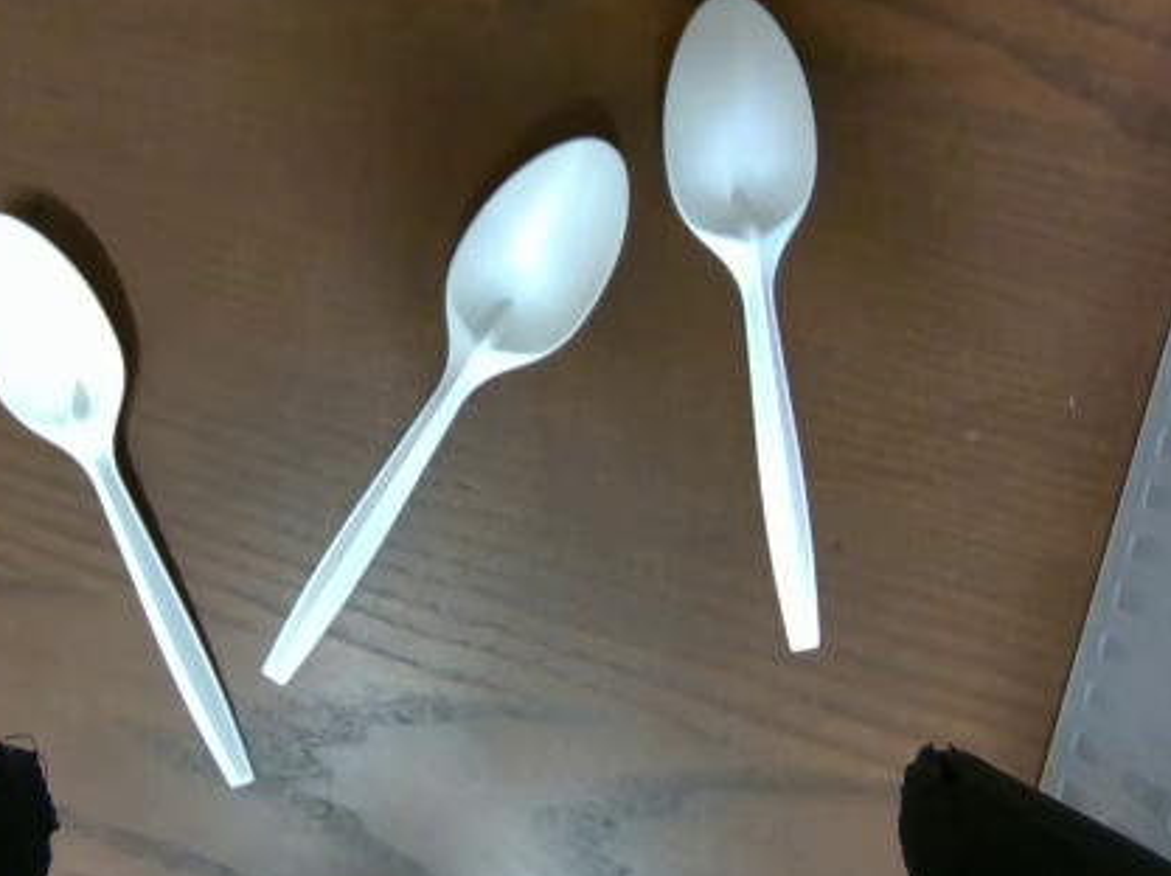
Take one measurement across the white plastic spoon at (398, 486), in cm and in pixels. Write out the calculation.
True size ≈ 16.8 cm
Edges: (280, 684), (604, 145)
Size in the image = √((604 - 280)² + (684 - 145)²) = 629 px
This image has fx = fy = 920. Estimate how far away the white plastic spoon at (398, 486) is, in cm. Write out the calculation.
Distance = focal length × true size / size in the image = 920 × 16.8 / 629 = 24.6 cm
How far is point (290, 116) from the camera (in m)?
0.24
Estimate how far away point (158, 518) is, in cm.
25.4
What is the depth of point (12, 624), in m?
0.26
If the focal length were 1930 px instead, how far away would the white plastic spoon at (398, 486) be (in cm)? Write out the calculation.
Distance = focal length × true size / size in the image = 1930 × 16.8 / 629 = 51.5 cm
